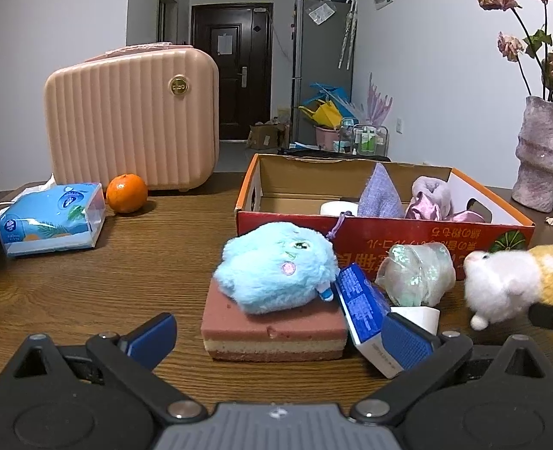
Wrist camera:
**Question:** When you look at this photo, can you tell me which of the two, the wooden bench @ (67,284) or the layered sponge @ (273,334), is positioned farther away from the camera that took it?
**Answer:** the wooden bench

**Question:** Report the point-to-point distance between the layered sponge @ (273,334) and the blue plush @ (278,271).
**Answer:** approx. 4.2 centimeters

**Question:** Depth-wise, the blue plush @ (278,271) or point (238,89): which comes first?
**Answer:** the blue plush @ (278,271)

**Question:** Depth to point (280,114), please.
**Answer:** approx. 453.4 centimeters

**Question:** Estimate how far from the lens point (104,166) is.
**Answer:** approx. 47.3 centimeters

